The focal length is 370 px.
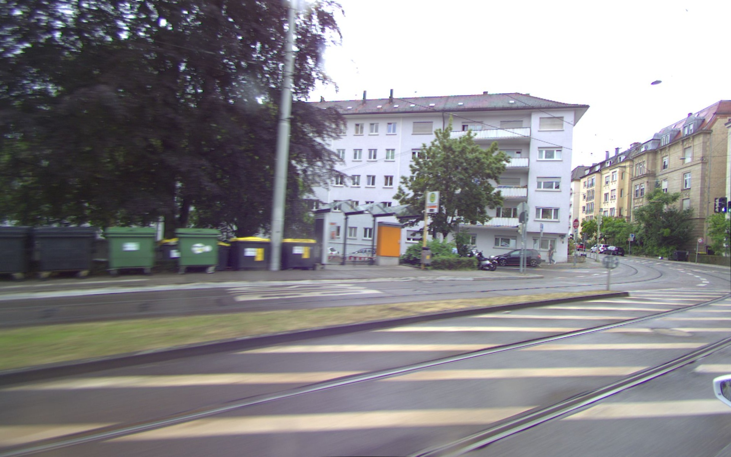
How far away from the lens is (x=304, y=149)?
15.0m

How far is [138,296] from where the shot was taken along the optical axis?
9.24 meters

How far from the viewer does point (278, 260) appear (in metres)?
14.3

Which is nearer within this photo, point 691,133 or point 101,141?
point 101,141

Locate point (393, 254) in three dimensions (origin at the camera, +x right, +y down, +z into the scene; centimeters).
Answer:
(122, 106, 1816)

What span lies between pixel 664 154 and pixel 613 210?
50.1 ft

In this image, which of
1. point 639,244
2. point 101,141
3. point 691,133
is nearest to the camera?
point 101,141

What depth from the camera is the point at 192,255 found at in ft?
39.0

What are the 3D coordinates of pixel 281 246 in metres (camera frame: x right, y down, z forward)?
(-3.32, 0.57, 14.42)

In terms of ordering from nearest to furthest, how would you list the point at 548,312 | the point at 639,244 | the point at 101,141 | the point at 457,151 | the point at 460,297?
the point at 548,312
the point at 460,297
the point at 101,141
the point at 457,151
the point at 639,244

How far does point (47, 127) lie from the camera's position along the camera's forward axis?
1147 centimetres

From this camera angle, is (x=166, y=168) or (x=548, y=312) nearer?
(x=548, y=312)

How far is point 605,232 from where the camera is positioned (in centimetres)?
6777

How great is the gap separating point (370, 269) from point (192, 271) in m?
6.63

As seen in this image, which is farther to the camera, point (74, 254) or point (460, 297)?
point (74, 254)

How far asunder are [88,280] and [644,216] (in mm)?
68839

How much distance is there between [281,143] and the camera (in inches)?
565

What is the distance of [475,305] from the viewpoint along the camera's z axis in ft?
24.8

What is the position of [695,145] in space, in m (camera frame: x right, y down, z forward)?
(46.33, -11.73, 53.18)

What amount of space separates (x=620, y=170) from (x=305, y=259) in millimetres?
79087

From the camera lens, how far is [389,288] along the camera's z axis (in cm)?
1123

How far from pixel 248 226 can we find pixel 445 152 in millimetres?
14033

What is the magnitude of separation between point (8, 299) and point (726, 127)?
67771mm
